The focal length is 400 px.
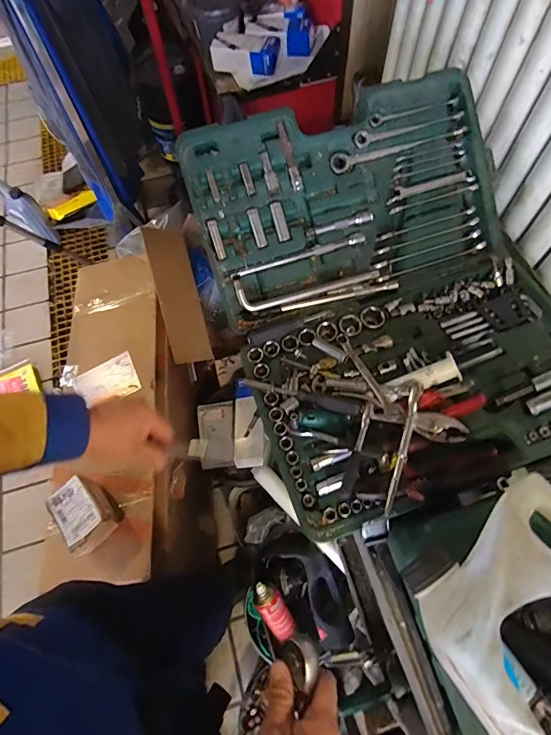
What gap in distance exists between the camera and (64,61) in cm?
120.8

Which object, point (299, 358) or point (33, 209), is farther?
point (33, 209)

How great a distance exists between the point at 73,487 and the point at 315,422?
21.97 inches

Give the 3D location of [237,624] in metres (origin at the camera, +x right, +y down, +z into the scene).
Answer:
(-0.118, 0.803, 1.255)

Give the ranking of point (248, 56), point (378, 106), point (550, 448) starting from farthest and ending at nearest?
point (248, 56), point (378, 106), point (550, 448)

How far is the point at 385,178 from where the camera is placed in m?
0.728

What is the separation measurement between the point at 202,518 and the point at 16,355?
114.7cm

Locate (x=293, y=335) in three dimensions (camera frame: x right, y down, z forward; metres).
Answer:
(0.031, -0.056, 0.699)

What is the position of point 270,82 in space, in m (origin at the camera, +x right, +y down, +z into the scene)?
(-0.016, -0.870, 1.226)

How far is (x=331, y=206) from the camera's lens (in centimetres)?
71.0

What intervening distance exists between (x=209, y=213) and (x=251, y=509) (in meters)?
0.909

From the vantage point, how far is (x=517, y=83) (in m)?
0.744

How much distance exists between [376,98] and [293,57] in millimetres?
731

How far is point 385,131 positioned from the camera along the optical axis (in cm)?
70.9

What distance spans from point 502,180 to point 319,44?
0.817 metres

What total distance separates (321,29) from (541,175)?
0.912m

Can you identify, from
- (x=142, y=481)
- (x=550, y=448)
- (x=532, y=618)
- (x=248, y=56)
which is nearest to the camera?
(x=532, y=618)

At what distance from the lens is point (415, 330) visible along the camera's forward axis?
0.688 meters

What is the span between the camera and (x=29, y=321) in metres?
1.881

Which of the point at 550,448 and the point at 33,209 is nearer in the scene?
the point at 550,448

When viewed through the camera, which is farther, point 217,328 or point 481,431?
point 217,328

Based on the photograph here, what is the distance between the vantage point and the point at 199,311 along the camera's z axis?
1.205 metres

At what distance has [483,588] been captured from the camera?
14.06 inches
